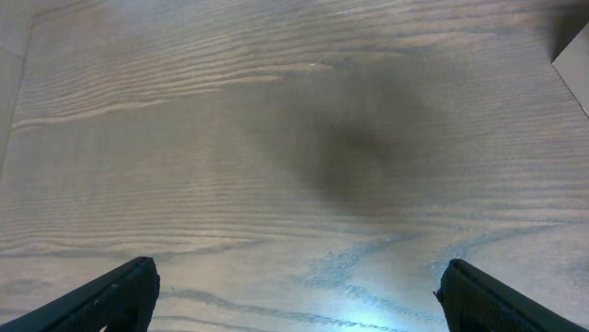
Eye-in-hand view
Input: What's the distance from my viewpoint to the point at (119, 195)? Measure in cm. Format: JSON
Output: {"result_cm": 38.8}
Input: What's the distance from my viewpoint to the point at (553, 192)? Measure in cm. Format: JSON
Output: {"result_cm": 25.1}
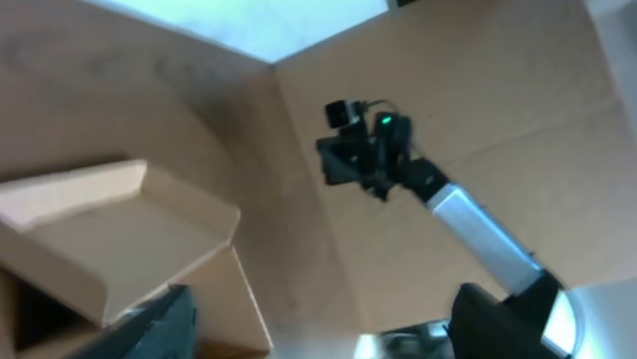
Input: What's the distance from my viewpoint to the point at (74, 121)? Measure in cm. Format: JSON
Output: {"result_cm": 44.0}
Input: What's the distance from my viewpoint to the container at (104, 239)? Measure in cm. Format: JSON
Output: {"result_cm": 37.1}
